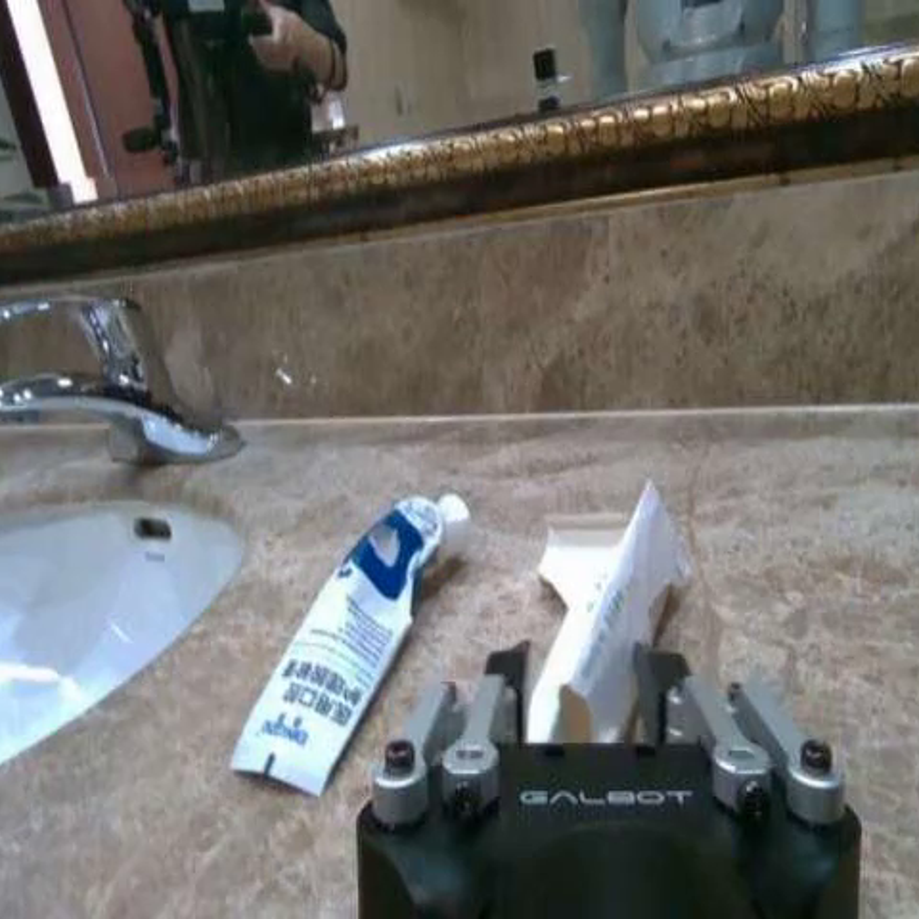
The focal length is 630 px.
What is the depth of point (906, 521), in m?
0.332
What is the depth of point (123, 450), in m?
0.581
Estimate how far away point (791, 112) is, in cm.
41.4
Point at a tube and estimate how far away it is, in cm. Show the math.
Location: (347, 642)
Opposite edges: (309, 611), (393, 661)
Size in the image = √((393 − 309)² + (661 − 611)²) = 98 px
Physical size ≈ 4.2 cm
Distance from the camera = focal length × physical size ÷ size in the image = 630 × 4.2 ÷ 98 = 27.0 cm
